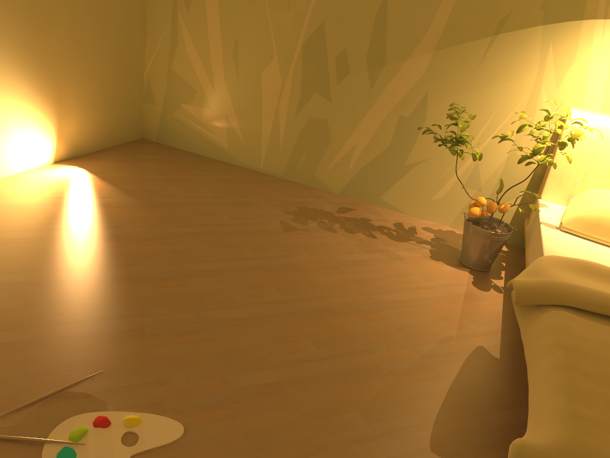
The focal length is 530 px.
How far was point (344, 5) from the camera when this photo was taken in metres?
3.22

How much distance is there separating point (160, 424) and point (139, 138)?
9.57 feet

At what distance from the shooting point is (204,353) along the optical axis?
189 cm

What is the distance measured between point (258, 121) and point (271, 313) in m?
1.86

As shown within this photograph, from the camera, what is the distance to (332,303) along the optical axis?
234cm

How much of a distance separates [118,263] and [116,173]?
3.74ft

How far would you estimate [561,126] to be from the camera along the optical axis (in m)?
3.02

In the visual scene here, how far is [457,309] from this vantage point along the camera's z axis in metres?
2.47

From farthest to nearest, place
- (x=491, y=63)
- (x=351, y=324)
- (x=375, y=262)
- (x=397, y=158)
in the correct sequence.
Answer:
1. (x=397, y=158)
2. (x=491, y=63)
3. (x=375, y=262)
4. (x=351, y=324)

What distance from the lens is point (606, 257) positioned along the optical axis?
7.66 feet

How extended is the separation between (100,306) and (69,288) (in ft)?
0.59

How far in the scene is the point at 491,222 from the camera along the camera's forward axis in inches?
114

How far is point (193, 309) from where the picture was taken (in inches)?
83.8

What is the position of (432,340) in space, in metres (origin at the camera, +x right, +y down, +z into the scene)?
(0.53, 0.46, 2.21)

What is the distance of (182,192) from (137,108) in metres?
1.10

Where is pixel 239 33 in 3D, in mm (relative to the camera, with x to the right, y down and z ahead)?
(-434, -1299, 3518)

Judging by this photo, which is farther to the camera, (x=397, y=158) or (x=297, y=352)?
(x=397, y=158)

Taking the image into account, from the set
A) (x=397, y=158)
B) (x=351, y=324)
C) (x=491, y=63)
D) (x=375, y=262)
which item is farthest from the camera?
(x=397, y=158)

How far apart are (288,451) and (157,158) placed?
2635 millimetres

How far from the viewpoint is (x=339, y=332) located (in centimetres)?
215

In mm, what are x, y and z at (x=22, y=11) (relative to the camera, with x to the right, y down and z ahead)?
(-1490, -1150, 2791)

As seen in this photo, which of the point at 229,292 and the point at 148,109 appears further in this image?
the point at 148,109

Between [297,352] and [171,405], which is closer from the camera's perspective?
[171,405]
